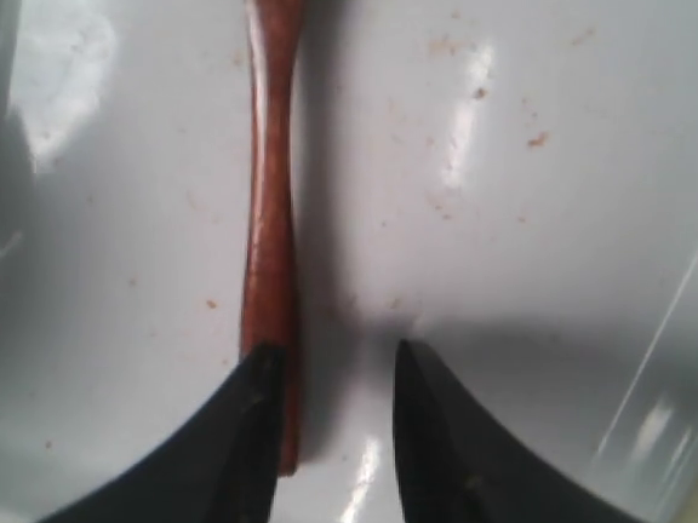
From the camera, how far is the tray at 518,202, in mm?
130 mm.

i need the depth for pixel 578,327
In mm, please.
140 mm.

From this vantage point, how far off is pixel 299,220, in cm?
13.3 cm.

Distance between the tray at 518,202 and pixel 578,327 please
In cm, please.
3.4 cm.

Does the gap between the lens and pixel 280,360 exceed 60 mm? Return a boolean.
True

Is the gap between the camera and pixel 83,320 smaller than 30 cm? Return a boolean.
True

